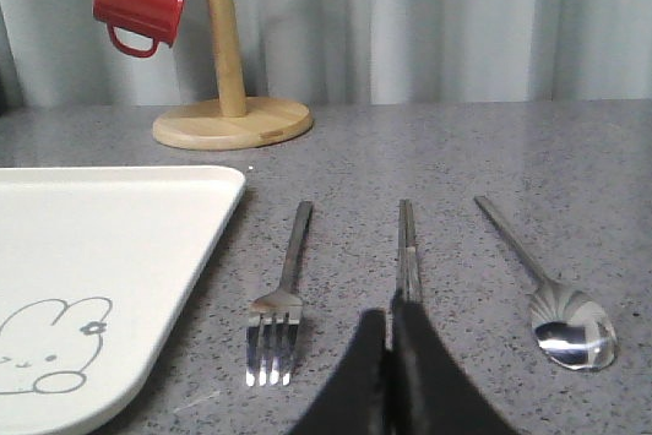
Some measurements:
**Splitting the photo into two halves along a vertical line through the gripper, is the spoon at column 572, row 329 found in the right or left part?**
right

**Suppose the fork at column 276, row 313 gets towed away from the spoon at column 572, row 329. Which side of the fork at column 276, row 313 is at the front, left or right?**
left

